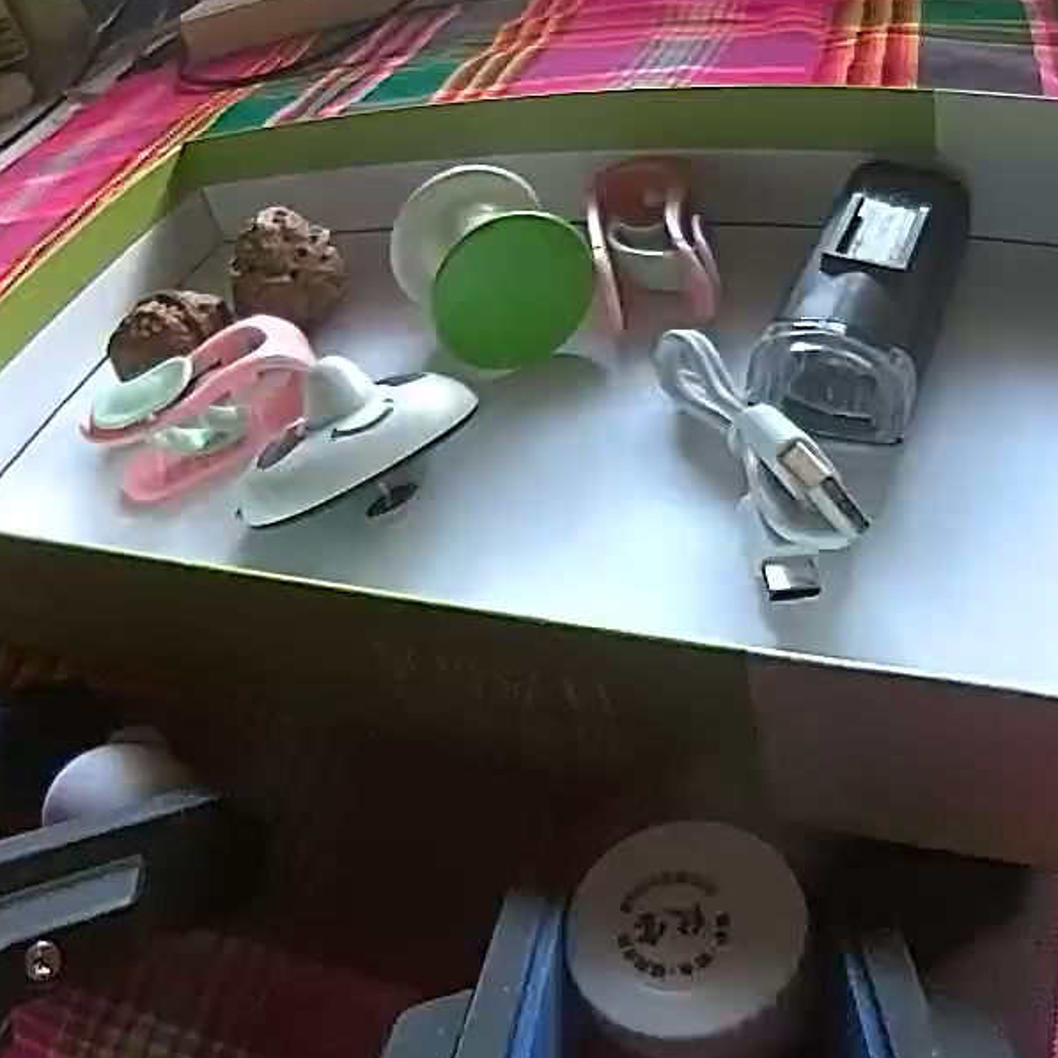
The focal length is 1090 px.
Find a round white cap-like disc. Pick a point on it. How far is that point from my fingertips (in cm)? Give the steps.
Where the fingertips would meet: pixel (690, 939), depth: about 12.9 cm
Round white cap-like disc: pixel (688, 945), depth: about 11.1 cm
Ahead = object depth - fingertip depth = 11.1 - 12.9 = -1.8 cm
Right of the fingertips: about 0.0 cm
Down from the fingertips: about -0.4 cm
Straight-line distance = sqrt(ahead^2 + right^2 + down^2) = sqrt((-1.8)^2 + 0.0^2 + (-0.4)^2) = 1.8 cm
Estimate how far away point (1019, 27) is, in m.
0.306
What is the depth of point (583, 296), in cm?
20.4
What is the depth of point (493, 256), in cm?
19.0
